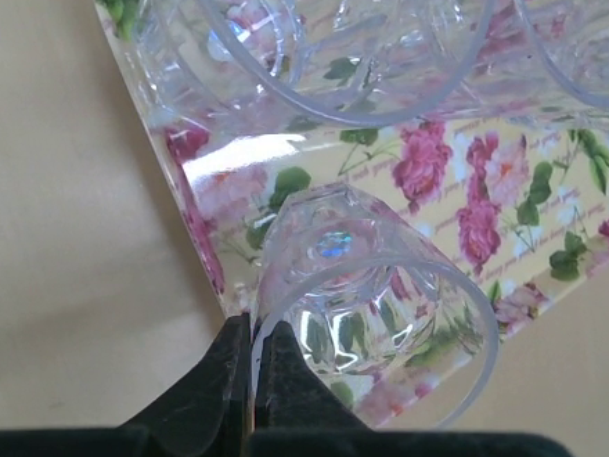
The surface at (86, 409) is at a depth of 0.18 m.
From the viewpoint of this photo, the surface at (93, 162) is 0.18 m away.
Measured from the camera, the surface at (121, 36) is 0.18 m away.
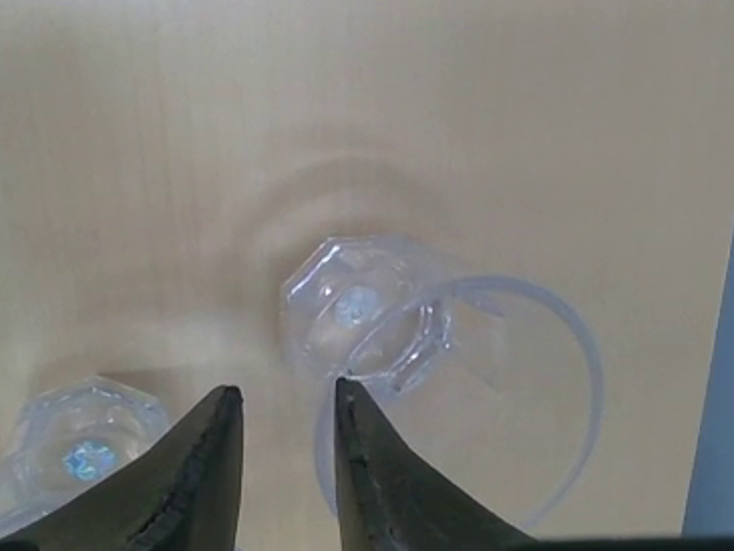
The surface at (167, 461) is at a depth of 0.10 m.
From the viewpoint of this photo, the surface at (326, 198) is 0.21 m away.
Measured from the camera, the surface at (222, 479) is 0.13 m away.
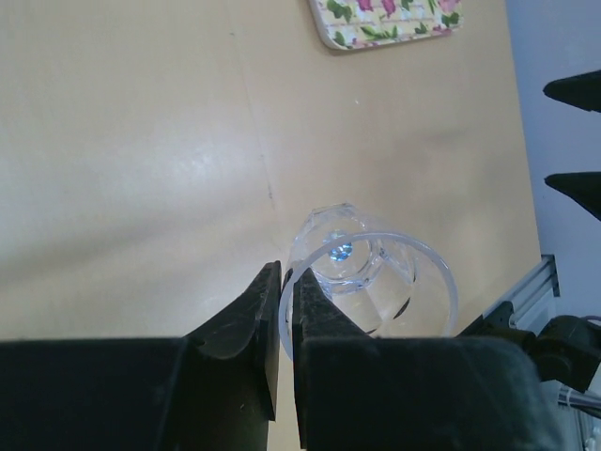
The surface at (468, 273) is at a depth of 0.55 m.
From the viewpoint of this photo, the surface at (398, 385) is 0.03 m away.
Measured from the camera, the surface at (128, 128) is 0.26 m away.
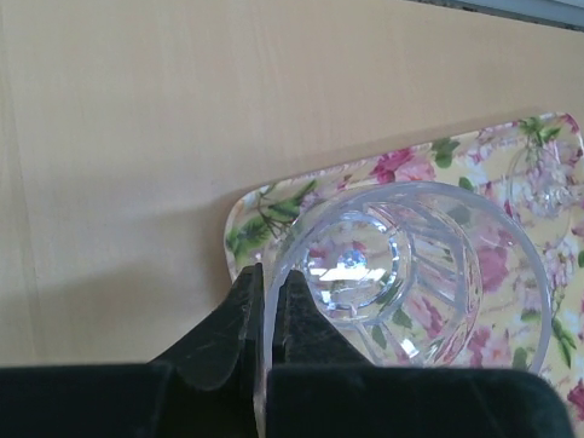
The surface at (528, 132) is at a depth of 0.33 m.
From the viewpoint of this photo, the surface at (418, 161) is 0.27 m away.
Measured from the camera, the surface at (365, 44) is 0.27 m away.
